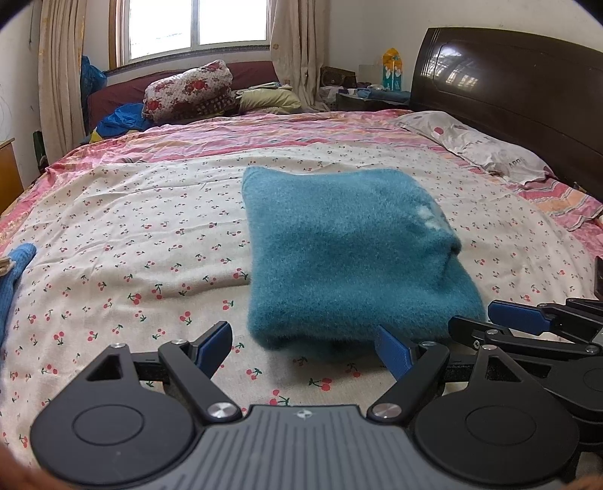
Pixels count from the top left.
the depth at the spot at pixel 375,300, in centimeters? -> 19.7 centimeters
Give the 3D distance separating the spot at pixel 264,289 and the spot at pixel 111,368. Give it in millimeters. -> 124 millimeters
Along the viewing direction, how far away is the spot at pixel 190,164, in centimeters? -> 59.8 centimeters
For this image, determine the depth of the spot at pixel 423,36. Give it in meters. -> 1.231 meters
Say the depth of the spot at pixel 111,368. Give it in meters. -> 0.072 meters
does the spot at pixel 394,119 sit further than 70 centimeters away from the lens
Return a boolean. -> true
